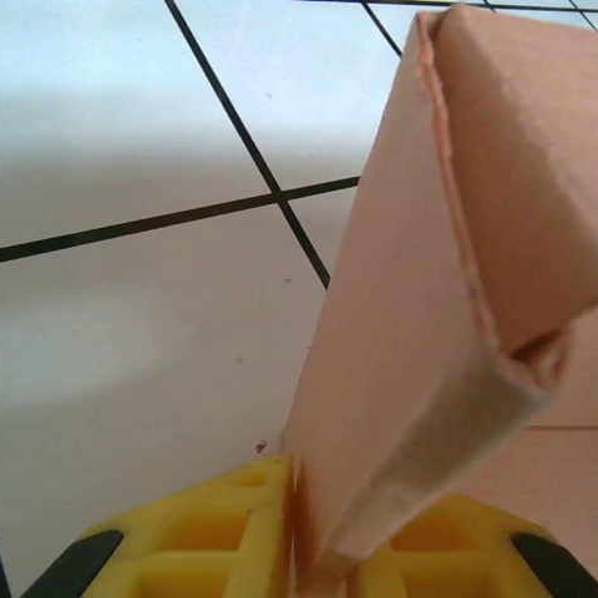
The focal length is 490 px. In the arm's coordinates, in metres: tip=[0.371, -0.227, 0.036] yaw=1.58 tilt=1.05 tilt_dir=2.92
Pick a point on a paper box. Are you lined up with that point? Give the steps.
Paper box: pixel (536, 187)
Going straight down, the gripper lands at: (271, 503)
Offset right in the picture ≈ -0.009 m (measured in the arm's xy plane; from this camera angle, the point appears right of the landing spot)
Offset up in the picture ≈ 0.008 m
Picture right, in the arm's axes = (cos(yaw), sin(yaw)) = (cos(1.58), sin(1.58)) = (-0.009, 1.000)
Picture up, in the arm's axes = (-sin(yaw), cos(yaw)) = (-1.000, -0.009)
Move = offset right * picture right + offset up * picture up = -0.009 * (-0.009, 1.000) + 0.008 * (-1.000, -0.009) = (-0.008, -0.009) m
New position = tip + move = (0.371, -0.227) + (-0.008, -0.009) = (0.363, -0.236) m
Length of the move = sqrt((-0.008)^2 + (-0.009)^2) = 0.012 m
Lined up (within 0.02 m)? 0.012 < 0.02, so yes
